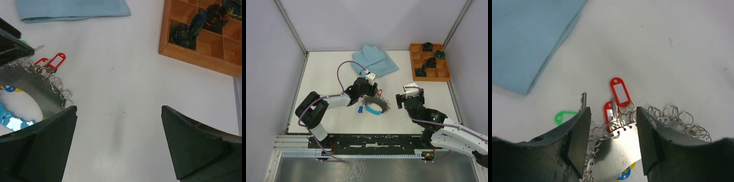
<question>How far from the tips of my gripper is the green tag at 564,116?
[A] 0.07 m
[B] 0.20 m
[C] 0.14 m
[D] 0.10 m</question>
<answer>[D] 0.10 m</answer>
